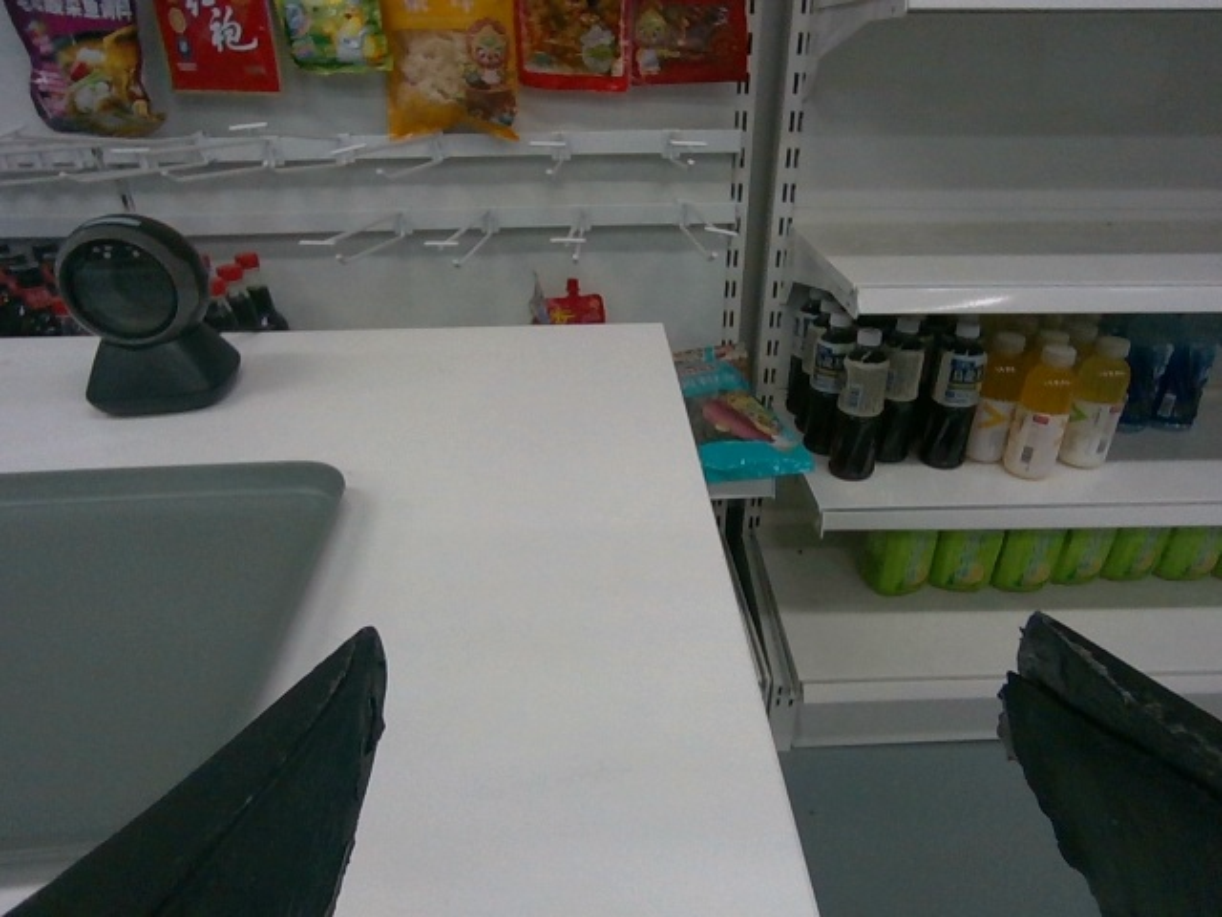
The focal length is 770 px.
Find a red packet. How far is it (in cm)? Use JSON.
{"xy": [216, 42], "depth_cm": 96.7}
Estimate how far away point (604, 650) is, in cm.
35.5
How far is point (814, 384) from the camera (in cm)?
109.7
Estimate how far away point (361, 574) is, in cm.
40.1
